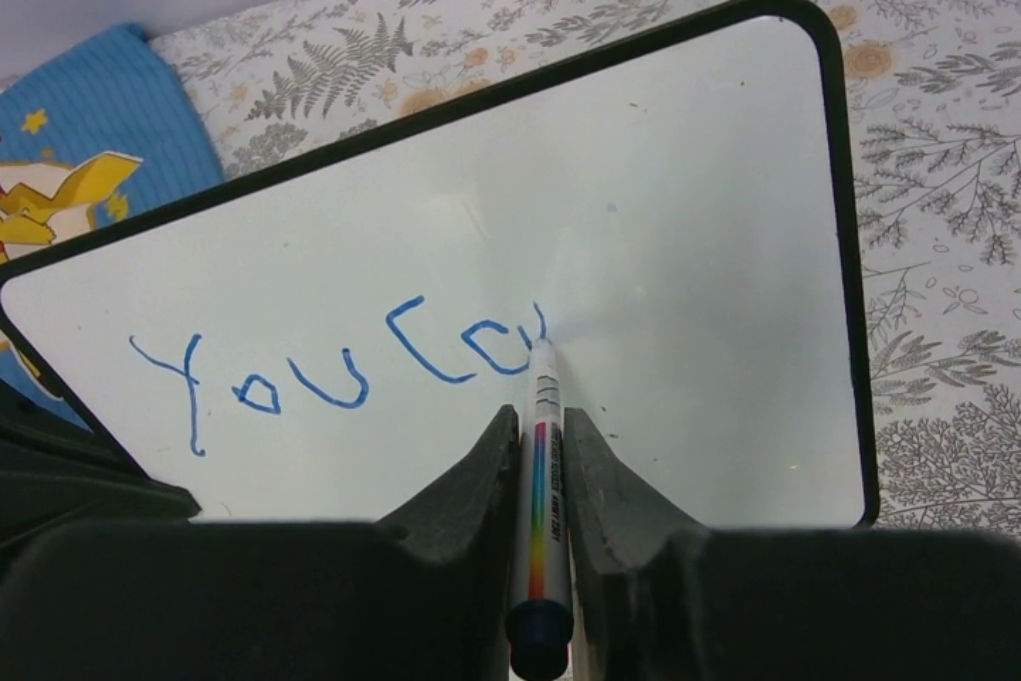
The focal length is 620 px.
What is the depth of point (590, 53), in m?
0.166
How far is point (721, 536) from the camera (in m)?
0.034
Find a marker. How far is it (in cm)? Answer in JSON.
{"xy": [539, 623], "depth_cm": 8.3}
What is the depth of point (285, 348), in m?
0.223
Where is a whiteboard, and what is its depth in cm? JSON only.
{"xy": [606, 206], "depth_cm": 18.7}
